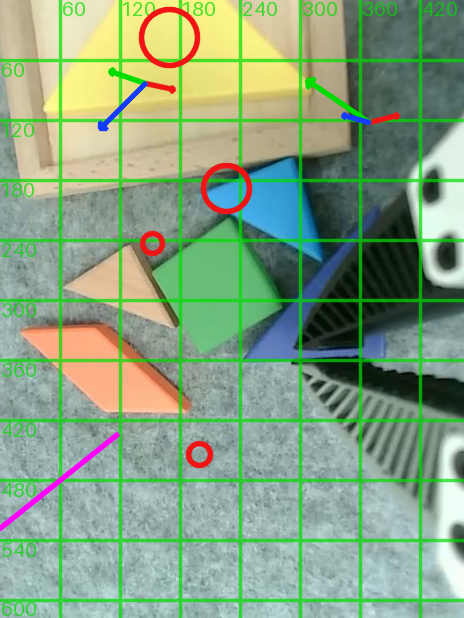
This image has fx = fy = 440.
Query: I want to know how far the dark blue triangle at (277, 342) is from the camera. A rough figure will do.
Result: about 6 inches
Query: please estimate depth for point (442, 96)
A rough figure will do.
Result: about 5 inches
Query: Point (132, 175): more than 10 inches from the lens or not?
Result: no
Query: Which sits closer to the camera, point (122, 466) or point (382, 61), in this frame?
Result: point (382, 61)
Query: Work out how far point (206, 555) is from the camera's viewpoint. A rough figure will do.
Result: about 7 inches
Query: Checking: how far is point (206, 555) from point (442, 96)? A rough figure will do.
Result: about 7 inches
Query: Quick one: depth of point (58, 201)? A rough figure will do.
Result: about 7 inches
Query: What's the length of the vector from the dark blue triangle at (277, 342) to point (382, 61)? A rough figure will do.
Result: about 4 inches
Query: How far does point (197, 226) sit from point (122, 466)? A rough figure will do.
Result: about 4 inches
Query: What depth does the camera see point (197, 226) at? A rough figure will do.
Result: about 6 inches
